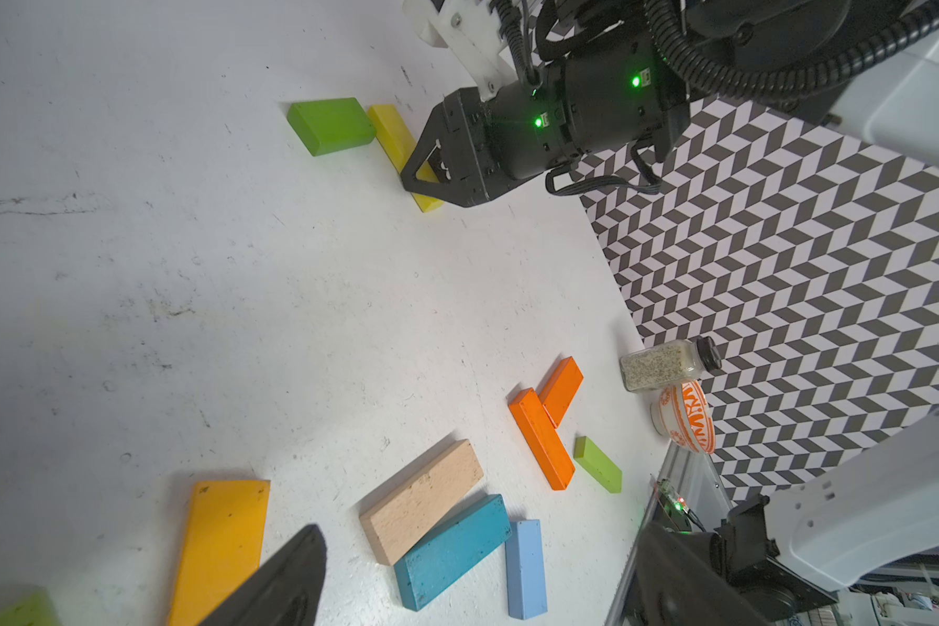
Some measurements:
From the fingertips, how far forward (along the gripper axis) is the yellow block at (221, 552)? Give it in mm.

Approx. 32 millimeters

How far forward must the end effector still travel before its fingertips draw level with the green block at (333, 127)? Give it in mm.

Approx. 234 millimeters

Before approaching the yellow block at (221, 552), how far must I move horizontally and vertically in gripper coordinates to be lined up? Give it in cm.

10.5 centimeters to the left, 6.1 centimeters down

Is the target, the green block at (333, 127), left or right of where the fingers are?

Left

